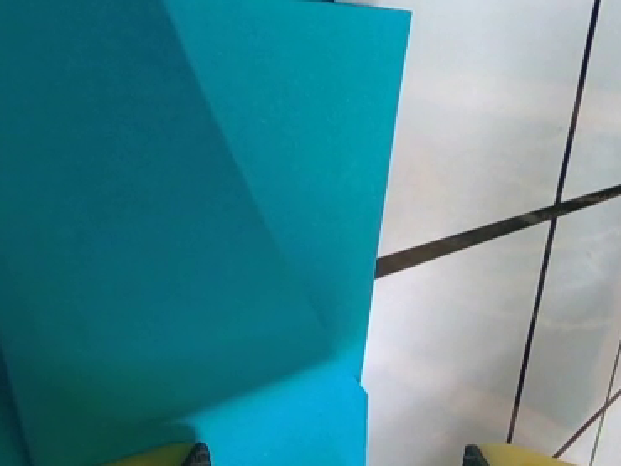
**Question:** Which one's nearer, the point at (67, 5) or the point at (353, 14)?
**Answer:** the point at (67, 5)

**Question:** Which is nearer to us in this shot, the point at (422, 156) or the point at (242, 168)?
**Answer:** the point at (242, 168)

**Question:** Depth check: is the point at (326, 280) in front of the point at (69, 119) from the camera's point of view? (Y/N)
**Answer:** N

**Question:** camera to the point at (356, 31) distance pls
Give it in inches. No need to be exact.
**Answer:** 4 in

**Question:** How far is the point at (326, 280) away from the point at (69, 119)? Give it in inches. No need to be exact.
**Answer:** 2 in

